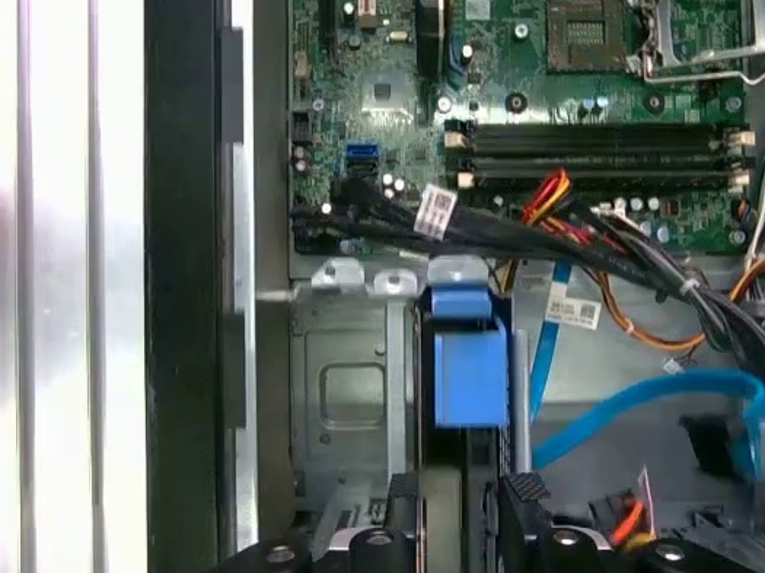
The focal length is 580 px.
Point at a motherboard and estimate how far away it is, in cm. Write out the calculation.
Location: (465, 51)
Opposite edges: (292, 84), (744, 87)
Size in pixels = √((744 − 292)² + (87 − 84)²) = 452 px
Actual size ≈ 24.3 cm
Distance from the camera = focal length × actual size ÷ size in pixels = 580 × 24.3 ÷ 452 = 31.2 cm
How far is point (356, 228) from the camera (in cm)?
25.5
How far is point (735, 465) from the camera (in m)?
0.323
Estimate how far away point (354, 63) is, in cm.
30.8
